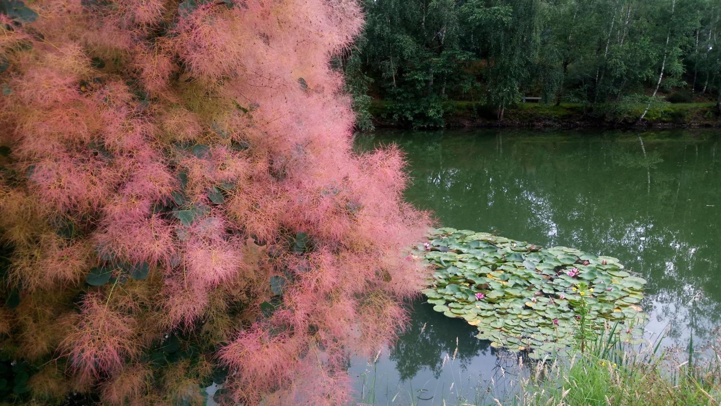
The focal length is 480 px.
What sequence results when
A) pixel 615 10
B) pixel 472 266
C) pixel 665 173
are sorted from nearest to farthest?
pixel 472 266 < pixel 665 173 < pixel 615 10

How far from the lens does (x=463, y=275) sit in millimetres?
3717

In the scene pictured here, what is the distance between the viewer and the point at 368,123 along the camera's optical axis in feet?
41.1

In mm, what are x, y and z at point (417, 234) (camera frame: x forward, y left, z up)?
(2594, -310, -169)

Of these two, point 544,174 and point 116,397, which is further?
point 544,174

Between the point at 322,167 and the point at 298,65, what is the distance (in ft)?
1.65

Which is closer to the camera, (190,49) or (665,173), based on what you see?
(190,49)

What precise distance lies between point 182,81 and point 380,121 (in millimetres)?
14626

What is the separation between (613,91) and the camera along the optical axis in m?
15.2

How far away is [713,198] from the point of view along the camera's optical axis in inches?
283

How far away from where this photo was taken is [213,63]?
1.51m

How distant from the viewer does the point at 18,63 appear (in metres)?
1.33

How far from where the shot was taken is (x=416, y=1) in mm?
15062

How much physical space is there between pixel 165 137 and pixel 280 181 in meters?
0.41

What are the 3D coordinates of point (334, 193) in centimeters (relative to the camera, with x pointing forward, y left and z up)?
(171, 9, 3)

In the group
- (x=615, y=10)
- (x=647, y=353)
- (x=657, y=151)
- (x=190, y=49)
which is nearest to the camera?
(x=190, y=49)

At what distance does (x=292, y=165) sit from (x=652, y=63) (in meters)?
16.5

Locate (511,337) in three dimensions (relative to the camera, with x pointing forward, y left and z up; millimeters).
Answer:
(2967, -927, -829)

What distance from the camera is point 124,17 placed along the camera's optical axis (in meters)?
1.38

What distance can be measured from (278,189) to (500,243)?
10.4 ft

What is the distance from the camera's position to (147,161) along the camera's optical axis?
4.67 ft

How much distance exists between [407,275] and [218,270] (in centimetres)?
114

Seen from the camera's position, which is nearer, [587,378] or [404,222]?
[587,378]
